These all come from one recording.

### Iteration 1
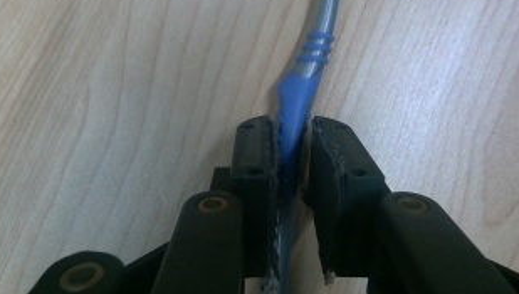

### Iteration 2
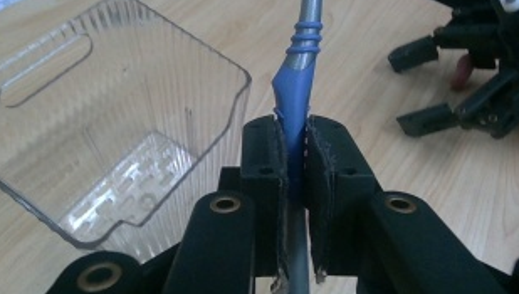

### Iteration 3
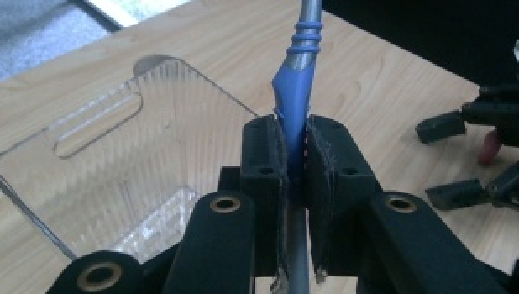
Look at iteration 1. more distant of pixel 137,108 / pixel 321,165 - pixel 137,108
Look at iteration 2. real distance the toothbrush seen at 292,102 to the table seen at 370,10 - 0.34 metres
